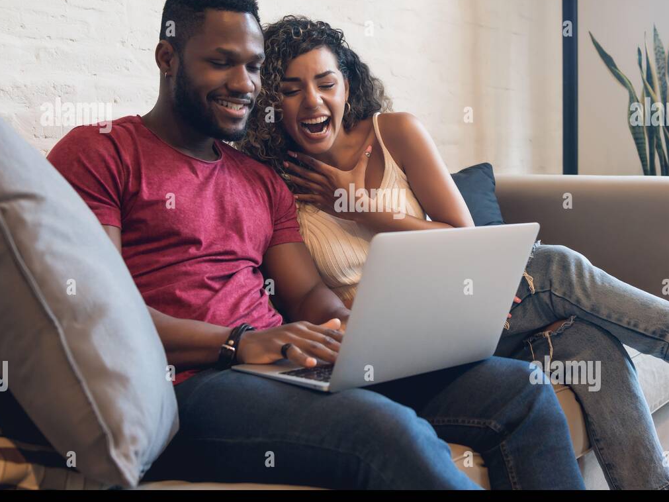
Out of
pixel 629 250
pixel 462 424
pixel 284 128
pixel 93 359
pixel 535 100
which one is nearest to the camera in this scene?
pixel 93 359

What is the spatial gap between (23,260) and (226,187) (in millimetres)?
652

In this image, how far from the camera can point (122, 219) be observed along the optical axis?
133 cm

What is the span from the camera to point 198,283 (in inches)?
52.5

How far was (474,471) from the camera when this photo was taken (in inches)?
48.0

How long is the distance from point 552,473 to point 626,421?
1.08 feet

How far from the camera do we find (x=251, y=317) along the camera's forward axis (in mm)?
1382

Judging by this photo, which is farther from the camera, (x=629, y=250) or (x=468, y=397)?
(x=629, y=250)

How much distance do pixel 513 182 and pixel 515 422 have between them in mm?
1261

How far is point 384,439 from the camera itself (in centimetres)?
95

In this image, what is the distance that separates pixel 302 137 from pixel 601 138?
6.61ft

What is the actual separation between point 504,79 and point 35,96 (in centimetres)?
201

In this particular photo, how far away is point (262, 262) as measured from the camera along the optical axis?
1553 millimetres

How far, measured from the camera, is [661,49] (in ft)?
9.18

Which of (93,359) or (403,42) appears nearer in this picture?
(93,359)

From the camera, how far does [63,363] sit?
0.83 meters

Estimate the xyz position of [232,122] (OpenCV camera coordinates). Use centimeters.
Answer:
(-19, -24, 147)

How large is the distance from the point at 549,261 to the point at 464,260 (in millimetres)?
607

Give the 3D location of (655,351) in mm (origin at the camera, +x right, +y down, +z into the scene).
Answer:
(621, 194, 1512)

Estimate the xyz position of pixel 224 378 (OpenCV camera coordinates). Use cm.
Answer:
(-15, 18, 110)

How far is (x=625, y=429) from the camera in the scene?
1.44m

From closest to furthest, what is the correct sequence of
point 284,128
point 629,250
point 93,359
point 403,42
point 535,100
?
point 93,359 < point 284,128 < point 629,250 < point 403,42 < point 535,100

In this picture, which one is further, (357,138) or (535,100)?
(535,100)
